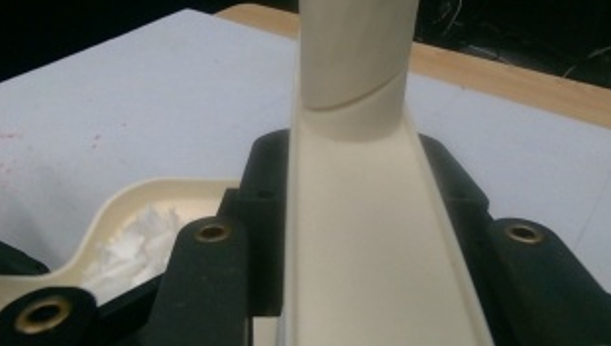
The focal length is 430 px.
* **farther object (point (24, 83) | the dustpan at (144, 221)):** Point (24, 83)
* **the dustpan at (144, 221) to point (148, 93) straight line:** 17.8 cm
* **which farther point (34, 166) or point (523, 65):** Point (523, 65)
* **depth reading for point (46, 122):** 36.6 cm
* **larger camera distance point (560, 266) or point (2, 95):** Point (2, 95)
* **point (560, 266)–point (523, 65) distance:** 186.2 cm
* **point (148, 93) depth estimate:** 39.1 cm
